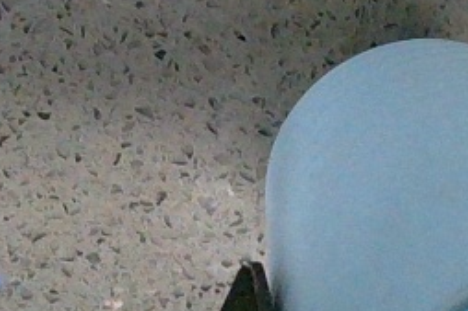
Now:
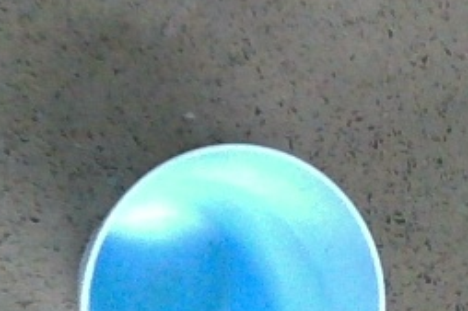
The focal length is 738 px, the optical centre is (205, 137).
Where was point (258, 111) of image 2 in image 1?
out of view
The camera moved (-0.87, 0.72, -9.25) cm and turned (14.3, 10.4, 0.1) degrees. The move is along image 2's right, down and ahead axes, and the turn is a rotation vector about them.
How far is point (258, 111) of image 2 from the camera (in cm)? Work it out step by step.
In image 1: out of view, so can't triangulate
Estimated depth ≈ 27.1 cm
